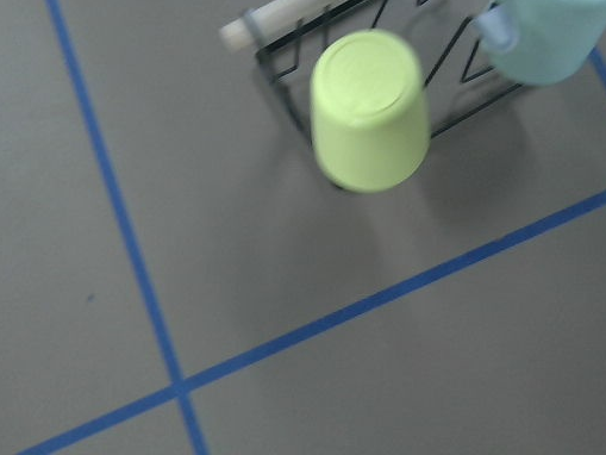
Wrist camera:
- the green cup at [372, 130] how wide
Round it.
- 6 cm
